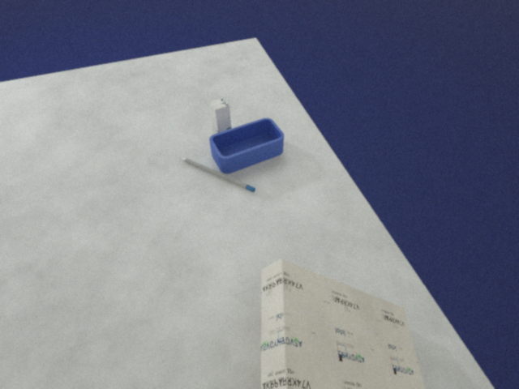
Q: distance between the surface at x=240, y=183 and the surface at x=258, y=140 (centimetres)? 9.4
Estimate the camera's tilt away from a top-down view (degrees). 39
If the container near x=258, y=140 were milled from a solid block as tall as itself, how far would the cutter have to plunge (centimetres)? 2.7
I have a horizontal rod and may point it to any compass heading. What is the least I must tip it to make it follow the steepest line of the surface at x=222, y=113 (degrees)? 89
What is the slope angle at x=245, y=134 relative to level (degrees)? 90
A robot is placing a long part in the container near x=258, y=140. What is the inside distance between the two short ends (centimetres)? 9.5
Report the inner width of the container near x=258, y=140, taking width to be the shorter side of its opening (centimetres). 4.6
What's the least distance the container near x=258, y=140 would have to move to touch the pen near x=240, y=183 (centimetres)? 0.4
